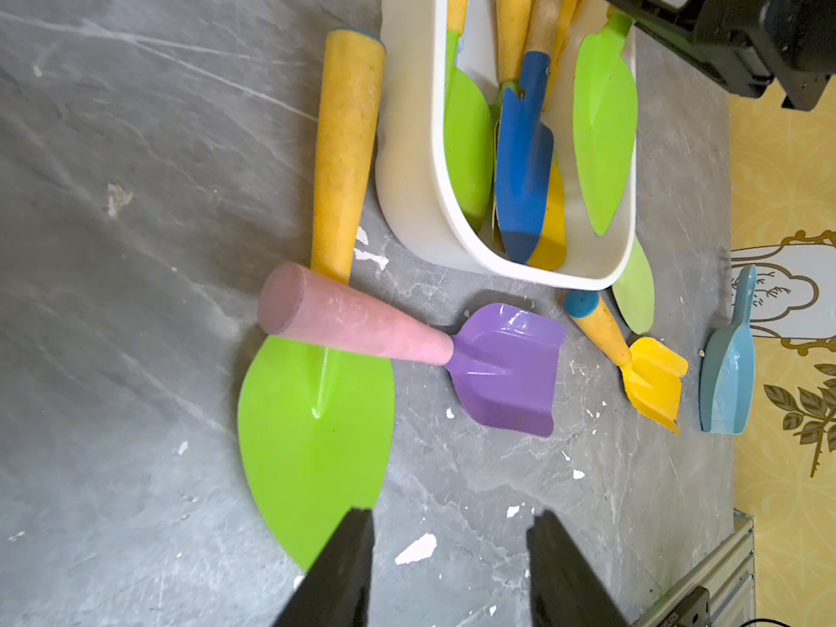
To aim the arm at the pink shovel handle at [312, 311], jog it 46 mm left and 15 mm up.
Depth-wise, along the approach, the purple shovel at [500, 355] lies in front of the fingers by 160 mm.
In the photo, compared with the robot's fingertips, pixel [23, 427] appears higher.
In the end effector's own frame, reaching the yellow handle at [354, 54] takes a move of 35 mm left, 93 mm up and 132 mm forward.
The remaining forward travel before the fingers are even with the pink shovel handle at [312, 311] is 71 mm.
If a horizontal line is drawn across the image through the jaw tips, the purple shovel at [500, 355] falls above it.
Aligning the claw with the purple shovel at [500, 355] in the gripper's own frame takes 38 mm right and 64 mm down.
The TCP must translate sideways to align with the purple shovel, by 38 mm right.
